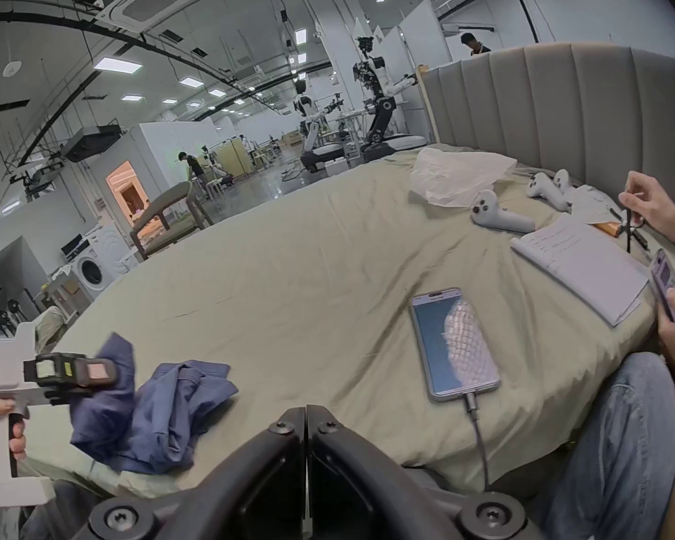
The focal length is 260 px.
pixel x=505, y=224 depth (from camera) (metres) = 0.414
pixel x=470, y=132 distance from viewpoint (metres) = 0.845
camera proximity pixel x=461, y=481 vs pixel x=135, y=110 = pixel x=461, y=481
pixel x=518, y=389 distance from viewpoint (metres) = 0.198
